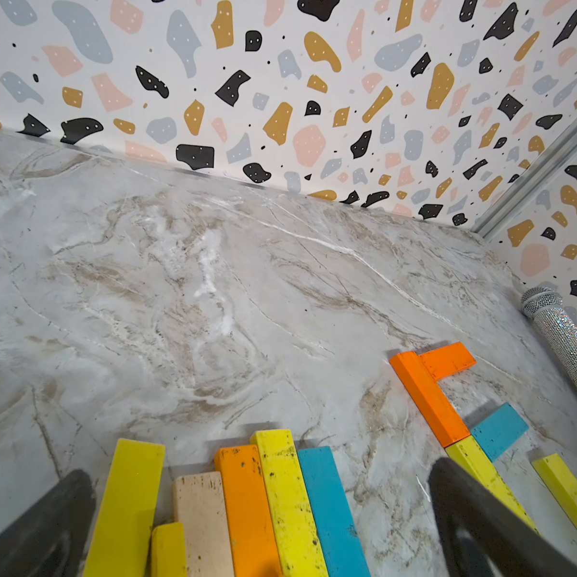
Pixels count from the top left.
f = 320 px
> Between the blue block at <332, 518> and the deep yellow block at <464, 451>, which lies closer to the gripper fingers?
The blue block
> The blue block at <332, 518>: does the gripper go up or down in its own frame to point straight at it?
Down
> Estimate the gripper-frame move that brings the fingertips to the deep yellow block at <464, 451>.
19.4 cm to the right, then 15.8 cm down, then 14.0 cm forward
